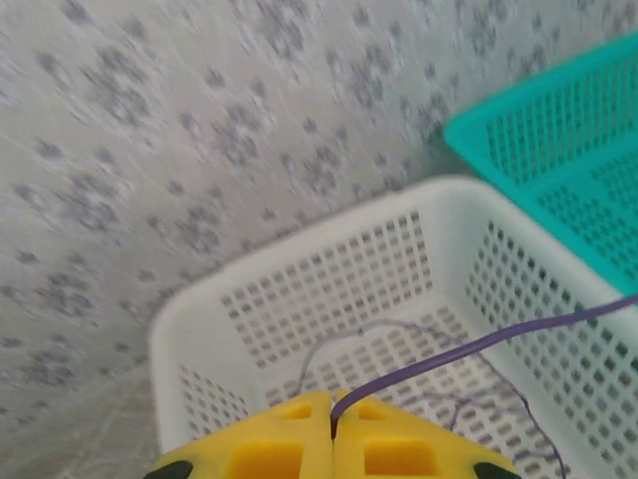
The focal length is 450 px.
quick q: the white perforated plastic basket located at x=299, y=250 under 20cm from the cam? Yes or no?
No
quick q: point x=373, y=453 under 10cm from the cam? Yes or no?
Yes
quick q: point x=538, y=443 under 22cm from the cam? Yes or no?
No
